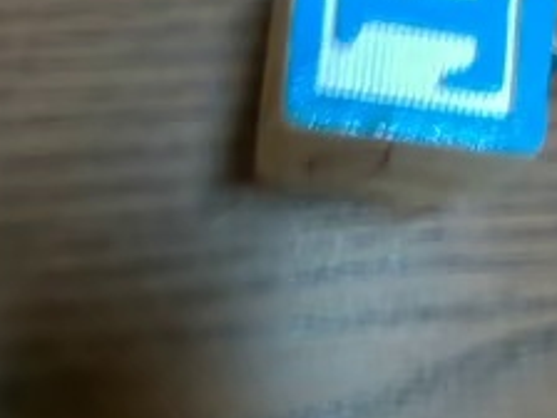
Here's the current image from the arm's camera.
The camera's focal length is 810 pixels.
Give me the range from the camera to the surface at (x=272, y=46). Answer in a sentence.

The surface at (x=272, y=46) is at a depth of 10.9 cm.

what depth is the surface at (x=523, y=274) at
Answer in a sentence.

Relative to the camera, the surface at (x=523, y=274) sits at a depth of 12.2 cm.

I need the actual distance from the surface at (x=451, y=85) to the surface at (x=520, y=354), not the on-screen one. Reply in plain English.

Straight-line distance, the surface at (x=451, y=85) to the surface at (x=520, y=354): 4.7 cm.

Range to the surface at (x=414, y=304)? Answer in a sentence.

The camera is separated from the surface at (x=414, y=304) by 11.9 cm.

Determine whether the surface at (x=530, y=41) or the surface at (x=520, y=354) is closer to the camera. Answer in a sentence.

Between the surface at (x=520, y=354) and the surface at (x=530, y=41), the nearer to the camera turns out to be the surface at (x=530, y=41).

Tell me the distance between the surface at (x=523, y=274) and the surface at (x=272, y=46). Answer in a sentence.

Between the surface at (x=523, y=274) and the surface at (x=272, y=46), the distance is 5.0 cm.

